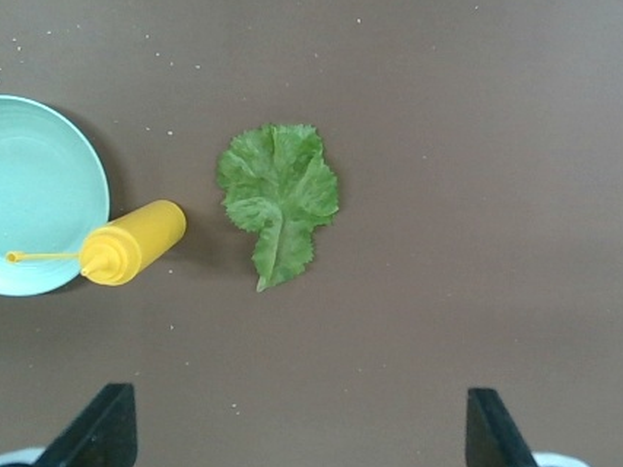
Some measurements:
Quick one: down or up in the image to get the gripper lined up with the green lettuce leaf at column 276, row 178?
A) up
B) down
A) up
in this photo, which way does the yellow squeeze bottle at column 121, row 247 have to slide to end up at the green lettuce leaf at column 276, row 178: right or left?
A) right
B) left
A) right
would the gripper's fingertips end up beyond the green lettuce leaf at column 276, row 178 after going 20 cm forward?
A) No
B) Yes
A) No
